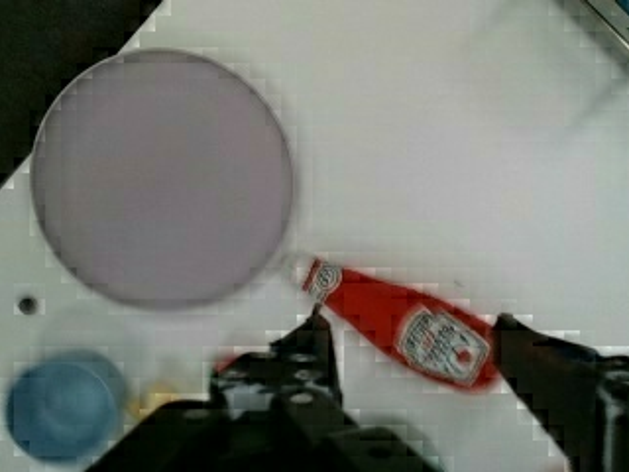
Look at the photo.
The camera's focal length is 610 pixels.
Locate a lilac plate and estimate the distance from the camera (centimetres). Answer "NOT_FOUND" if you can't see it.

column 164, row 177, 59 cm

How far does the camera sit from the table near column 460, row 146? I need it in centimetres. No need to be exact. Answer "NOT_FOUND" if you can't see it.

61 cm or so.

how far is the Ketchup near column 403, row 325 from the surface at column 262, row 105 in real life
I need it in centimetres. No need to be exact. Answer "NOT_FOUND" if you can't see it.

Best guess: 25 cm.

